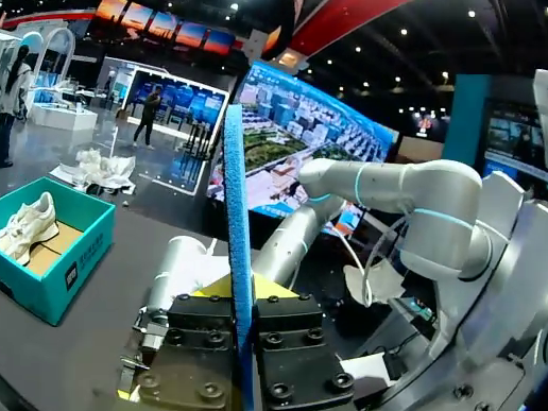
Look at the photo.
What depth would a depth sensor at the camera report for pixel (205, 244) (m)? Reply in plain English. Somewhere near 0.85 meters.
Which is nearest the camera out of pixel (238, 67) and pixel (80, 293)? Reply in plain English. Should be pixel (80, 293).
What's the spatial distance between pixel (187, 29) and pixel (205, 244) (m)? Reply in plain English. My estimate is 6.92 meters.
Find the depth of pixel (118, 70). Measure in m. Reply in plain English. Looks like 4.41 meters.
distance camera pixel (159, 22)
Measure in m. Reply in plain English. It's about 4.29 meters away.
